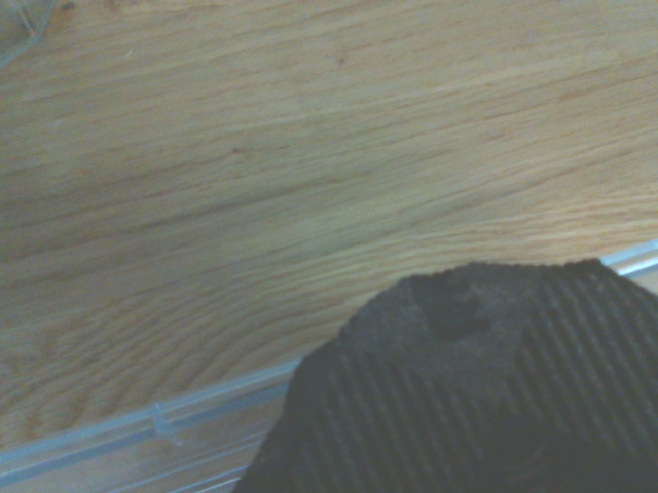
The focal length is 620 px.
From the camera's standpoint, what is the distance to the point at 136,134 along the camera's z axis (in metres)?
0.213

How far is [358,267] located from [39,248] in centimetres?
10.2

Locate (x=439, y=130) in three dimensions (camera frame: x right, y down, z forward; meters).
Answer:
(0.039, -0.039, 0.222)

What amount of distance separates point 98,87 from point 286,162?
0.070m

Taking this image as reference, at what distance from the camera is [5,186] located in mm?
204

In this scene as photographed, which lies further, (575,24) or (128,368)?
(575,24)

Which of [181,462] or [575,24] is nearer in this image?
[181,462]

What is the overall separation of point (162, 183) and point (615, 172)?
0.515 feet

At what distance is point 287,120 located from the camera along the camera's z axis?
21.9cm

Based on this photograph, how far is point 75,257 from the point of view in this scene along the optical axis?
0.654 ft

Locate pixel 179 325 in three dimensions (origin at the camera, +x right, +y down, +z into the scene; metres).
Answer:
(-0.047, 0.026, 0.195)

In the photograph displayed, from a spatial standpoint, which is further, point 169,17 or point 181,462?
point 169,17

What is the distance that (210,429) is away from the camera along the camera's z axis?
186 mm

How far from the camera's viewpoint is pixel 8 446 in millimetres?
181

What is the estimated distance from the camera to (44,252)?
0.199 metres

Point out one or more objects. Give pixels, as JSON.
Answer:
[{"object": "ribbed dark lid", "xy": [483, 390]}]

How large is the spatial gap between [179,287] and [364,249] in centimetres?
6.1

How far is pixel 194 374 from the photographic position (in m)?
0.191
